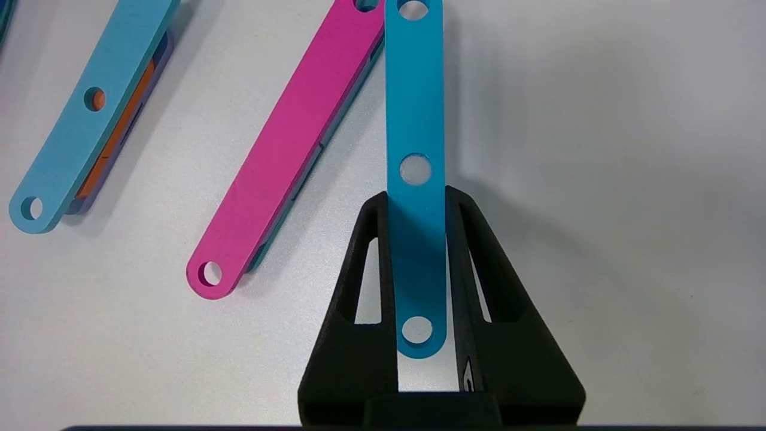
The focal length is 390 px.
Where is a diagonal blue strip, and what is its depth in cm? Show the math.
Pixel: (414, 114)
Edges: (386, 179), (445, 179)
Span in pixels = 445 - 386 = 59 px
Real span ~ 1.8 cm
Distance = focal length * real span / span in pixels = 390 * 1.8 / 59 = 11.9 cm
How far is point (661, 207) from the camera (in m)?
0.131
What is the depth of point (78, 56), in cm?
16.2
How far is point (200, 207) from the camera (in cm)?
15.5
